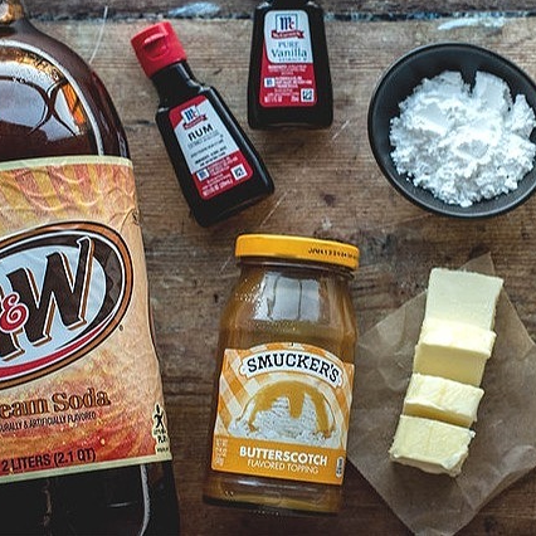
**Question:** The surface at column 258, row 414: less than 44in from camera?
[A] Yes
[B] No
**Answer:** [A] Yes

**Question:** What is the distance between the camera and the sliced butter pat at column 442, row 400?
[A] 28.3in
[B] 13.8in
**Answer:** [A] 28.3in

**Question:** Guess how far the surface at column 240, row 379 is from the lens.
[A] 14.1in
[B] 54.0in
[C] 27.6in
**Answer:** [C] 27.6in

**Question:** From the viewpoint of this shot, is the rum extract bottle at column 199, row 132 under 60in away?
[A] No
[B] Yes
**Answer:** [B] Yes

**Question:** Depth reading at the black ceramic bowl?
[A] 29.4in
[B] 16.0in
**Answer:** [A] 29.4in

